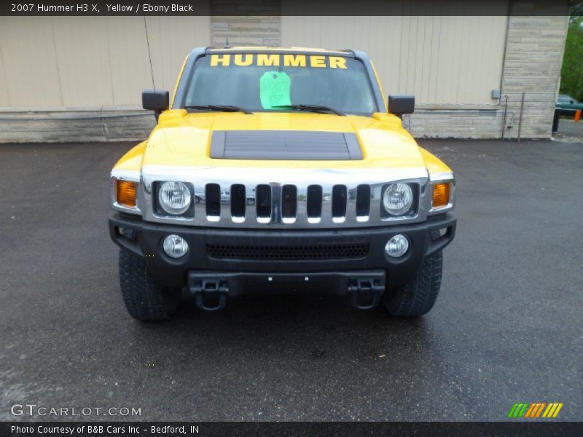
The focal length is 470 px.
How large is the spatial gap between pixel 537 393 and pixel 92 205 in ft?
19.1

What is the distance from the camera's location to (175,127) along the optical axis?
3.06m

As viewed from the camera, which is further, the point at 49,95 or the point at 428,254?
the point at 49,95

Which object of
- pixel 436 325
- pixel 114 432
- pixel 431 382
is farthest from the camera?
pixel 436 325

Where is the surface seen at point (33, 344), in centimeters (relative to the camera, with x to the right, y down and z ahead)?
(-165, 81, 297)

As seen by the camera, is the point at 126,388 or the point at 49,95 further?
the point at 49,95

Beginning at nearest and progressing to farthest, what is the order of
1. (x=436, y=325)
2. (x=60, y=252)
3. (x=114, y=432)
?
(x=114, y=432)
(x=436, y=325)
(x=60, y=252)

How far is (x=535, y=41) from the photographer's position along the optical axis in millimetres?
12773

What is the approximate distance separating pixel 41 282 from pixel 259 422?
8.46 feet

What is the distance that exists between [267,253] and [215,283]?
0.34m

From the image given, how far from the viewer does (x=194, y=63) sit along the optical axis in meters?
3.95

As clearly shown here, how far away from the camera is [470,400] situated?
2.48m

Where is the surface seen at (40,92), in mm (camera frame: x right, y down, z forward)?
(-6595, -3321, 12250)

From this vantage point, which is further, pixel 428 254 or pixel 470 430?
pixel 428 254

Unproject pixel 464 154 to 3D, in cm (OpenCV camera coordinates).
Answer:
(416, -155, 1121)

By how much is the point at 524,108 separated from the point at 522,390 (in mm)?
12560

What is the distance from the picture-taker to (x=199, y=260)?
2.50 m

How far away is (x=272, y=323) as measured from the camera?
328cm

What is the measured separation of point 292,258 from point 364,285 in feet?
1.42

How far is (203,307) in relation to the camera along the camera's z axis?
2.64m

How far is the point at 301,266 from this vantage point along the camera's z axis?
2514 millimetres

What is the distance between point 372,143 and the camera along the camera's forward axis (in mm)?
2838

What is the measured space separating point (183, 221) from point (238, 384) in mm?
962
